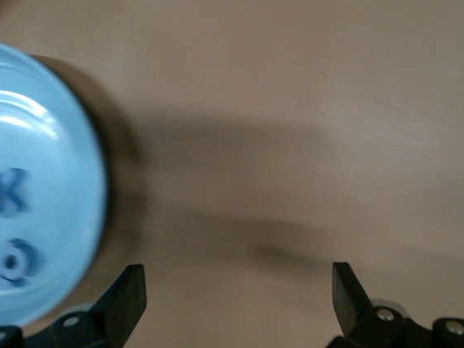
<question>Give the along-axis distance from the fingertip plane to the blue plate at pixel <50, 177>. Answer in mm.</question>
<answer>About 63 millimeters.</answer>
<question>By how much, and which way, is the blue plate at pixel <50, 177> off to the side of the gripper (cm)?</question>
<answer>Left by 13.5 centimeters.</answer>
